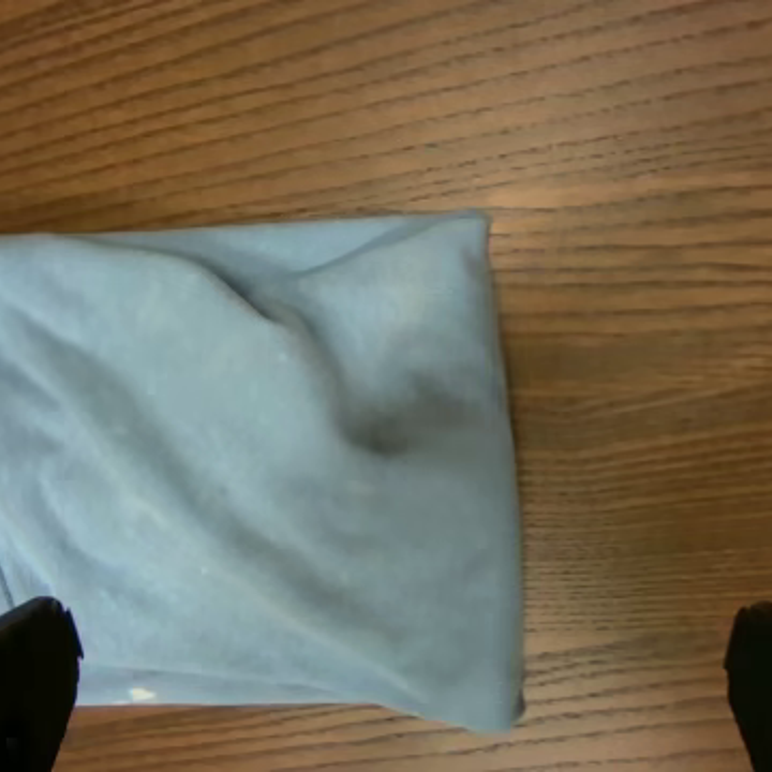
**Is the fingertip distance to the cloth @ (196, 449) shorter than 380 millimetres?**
Yes

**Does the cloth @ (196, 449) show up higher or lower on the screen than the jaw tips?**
Higher

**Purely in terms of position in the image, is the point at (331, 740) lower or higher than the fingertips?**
Lower

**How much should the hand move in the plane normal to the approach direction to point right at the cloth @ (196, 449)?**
78 millimetres left, then 60 millimetres down

